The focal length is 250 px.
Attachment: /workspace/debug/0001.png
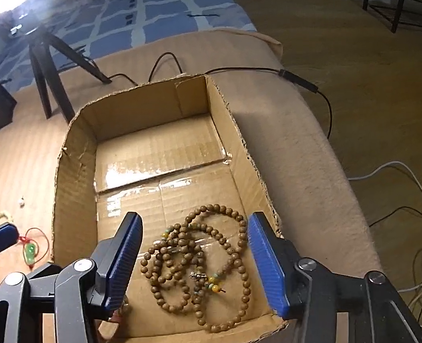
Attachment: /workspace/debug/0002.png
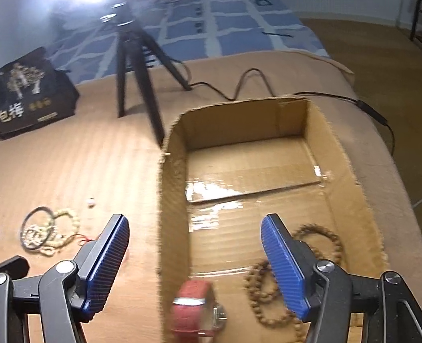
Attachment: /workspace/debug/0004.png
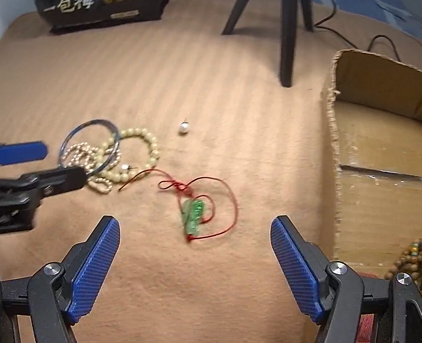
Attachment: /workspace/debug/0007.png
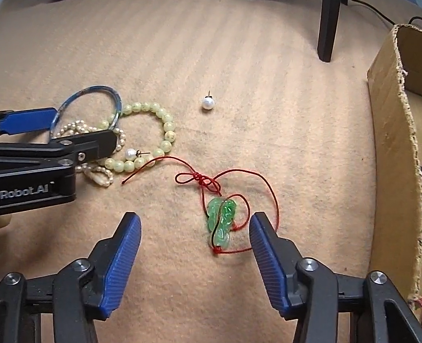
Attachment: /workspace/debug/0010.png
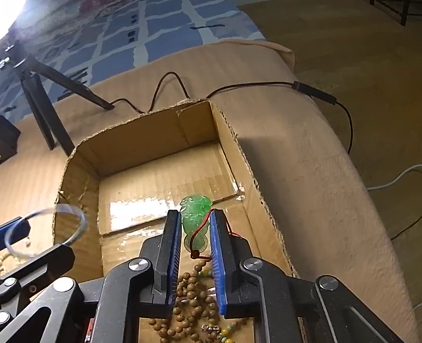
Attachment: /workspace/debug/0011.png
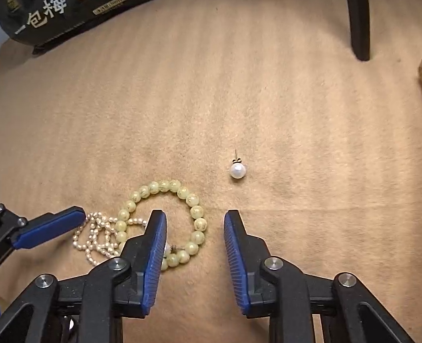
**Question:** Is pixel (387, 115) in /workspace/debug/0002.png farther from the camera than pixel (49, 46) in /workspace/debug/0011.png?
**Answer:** yep

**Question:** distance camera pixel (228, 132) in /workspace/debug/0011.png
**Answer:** ~0.149 metres

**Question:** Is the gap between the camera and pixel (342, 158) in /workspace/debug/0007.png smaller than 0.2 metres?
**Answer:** yep

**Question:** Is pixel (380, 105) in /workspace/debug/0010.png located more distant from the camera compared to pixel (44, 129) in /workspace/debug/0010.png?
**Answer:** yep

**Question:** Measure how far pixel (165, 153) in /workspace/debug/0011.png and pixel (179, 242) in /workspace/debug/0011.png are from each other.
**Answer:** ~0.058 metres

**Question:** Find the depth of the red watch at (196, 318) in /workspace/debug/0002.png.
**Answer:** ~0.149 metres

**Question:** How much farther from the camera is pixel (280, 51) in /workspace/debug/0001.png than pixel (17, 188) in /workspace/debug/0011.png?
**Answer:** 0.212 metres

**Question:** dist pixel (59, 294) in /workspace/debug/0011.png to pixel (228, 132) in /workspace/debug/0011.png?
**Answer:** ~0.123 metres

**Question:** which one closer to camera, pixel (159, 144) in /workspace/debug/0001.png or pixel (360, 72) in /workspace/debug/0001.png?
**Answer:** pixel (159, 144) in /workspace/debug/0001.png

